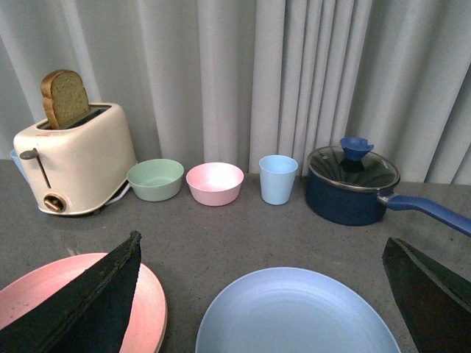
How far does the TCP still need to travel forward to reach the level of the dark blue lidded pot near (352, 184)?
about 0.355 m

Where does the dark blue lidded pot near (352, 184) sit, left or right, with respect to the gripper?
right

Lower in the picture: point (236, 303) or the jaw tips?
point (236, 303)

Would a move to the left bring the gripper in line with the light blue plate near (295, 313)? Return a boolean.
false

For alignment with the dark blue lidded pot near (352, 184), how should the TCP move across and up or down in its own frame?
0.191 m right, 0.187 m down

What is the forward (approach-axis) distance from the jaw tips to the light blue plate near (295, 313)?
about 0.164 m

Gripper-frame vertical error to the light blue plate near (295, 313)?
0.268 m down

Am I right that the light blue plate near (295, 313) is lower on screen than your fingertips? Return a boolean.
true

